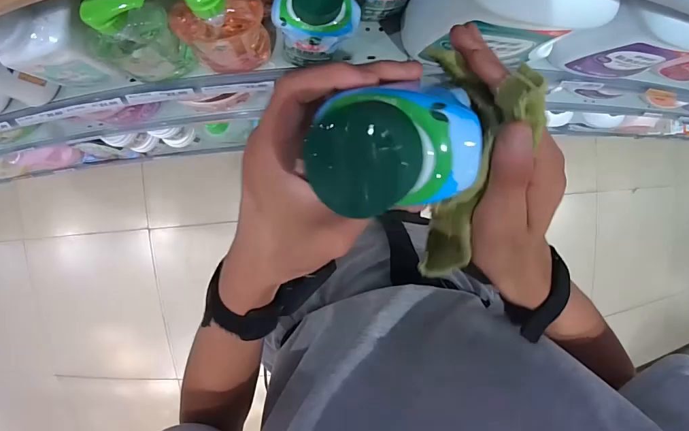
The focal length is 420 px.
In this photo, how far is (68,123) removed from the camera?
783 millimetres

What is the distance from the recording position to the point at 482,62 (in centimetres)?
19.5

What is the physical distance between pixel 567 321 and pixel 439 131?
0.233 m

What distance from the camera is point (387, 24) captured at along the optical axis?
47.9cm

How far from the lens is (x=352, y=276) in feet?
1.422

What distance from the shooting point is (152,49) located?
36.0 cm

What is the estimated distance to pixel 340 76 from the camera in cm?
18.2

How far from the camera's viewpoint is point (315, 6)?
1.082 feet

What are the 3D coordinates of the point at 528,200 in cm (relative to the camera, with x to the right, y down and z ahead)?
(9.7, -0.8, 20.6)

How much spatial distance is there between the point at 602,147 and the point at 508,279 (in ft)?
5.944

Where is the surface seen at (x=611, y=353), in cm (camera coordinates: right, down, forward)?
(24.2, 12.7, 30.8)

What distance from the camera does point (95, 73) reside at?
1.274 ft

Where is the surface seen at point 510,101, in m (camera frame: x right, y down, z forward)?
(0.082, -0.056, 0.189)

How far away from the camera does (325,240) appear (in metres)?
0.219
